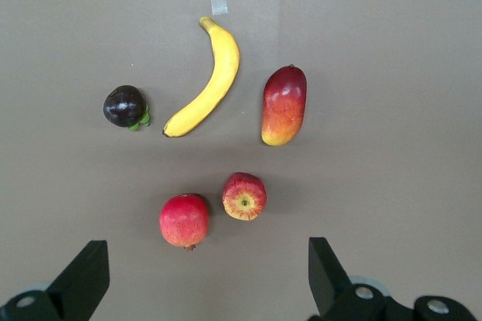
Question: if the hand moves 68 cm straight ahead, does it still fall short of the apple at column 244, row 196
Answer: No.

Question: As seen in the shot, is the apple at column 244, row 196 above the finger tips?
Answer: Yes.

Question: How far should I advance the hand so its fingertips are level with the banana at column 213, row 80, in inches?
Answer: ~13.7 in.

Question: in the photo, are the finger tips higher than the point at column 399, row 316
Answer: Yes.

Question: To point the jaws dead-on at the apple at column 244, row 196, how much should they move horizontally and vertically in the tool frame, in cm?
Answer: 2.8 cm right, 8.0 cm down.

